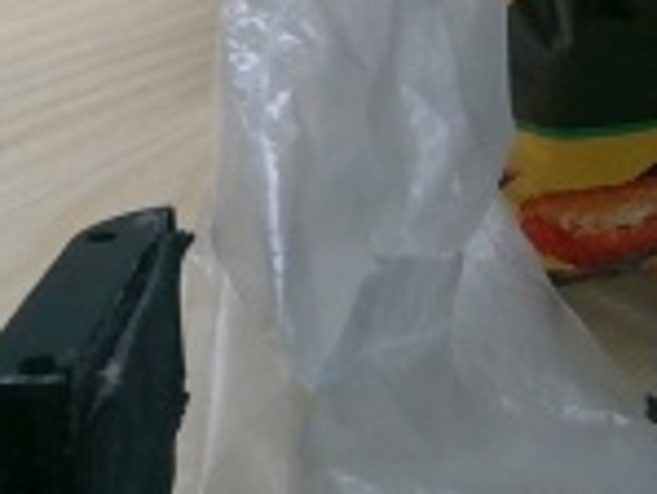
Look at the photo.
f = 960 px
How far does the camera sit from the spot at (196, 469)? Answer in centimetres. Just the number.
19.3
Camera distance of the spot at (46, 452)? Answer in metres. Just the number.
0.070
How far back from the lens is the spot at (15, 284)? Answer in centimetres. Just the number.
21.7
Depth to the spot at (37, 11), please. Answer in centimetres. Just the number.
27.8
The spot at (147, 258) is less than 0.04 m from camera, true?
No
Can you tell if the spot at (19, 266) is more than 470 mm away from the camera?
No
